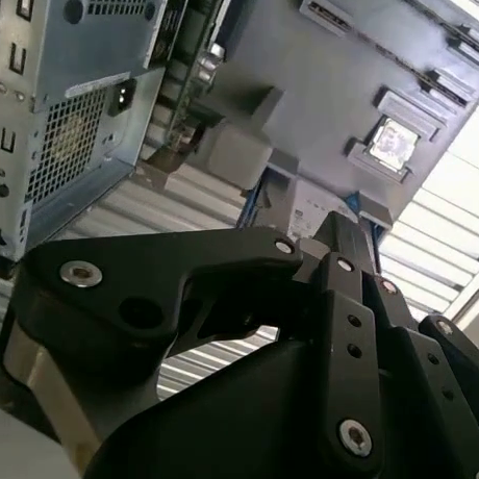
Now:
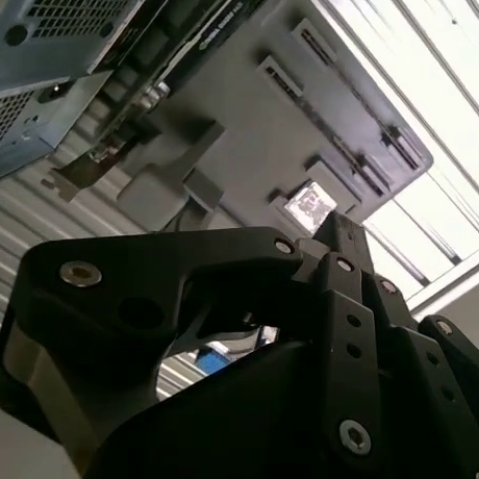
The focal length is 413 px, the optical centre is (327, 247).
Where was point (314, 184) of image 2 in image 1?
[389, 120]
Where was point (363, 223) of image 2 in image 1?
[450, 147]
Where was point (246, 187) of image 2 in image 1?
[320, 147]
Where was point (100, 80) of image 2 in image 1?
[156, 83]
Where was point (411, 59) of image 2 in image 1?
out of view
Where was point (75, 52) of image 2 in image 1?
[128, 39]
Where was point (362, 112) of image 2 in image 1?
[421, 21]
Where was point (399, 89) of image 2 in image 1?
out of view
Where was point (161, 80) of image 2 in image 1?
[213, 43]
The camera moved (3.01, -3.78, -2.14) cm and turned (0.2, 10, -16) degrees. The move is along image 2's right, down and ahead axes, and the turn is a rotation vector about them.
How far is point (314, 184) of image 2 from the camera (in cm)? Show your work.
In image 1: (389, 120)
Lens distortion: small
With the camera's turn undone = (389, 120) rotated by (-0.2, -10, 16) degrees = (349, 135)
Disparity in y = 135 - 184 = -49 px
Pixels from centre = 135 - 247 = -112 px
Depth = (focal length * move down - pixels from centre * move ahead) / disparity = (413 * (-3.78) - (-112) * (-2.14)) / (-49) = (-1561.14 - 239.68) / (-49) = -1800.82 / (-49) = 36.8 cm
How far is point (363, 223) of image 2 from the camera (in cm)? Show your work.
In image 1: (450, 147)
Lens distortion: small
With the camera's turn undone = (450, 147) rotated by (-0.2, -10, 16) degrees = (397, 179)
Disparity in y = 179 - 223 = -44 px
Pixels from centre = 179 - 247 = -68 px
Depth = (focal length * move down - pixels from centre * move ahead) / disparity = (413 * (-3.78) - (-68) * (-2.14)) / (-44) = (-1561.14 - 145.52) / (-44) = -1706.66 / (-44) = 38.8 cm
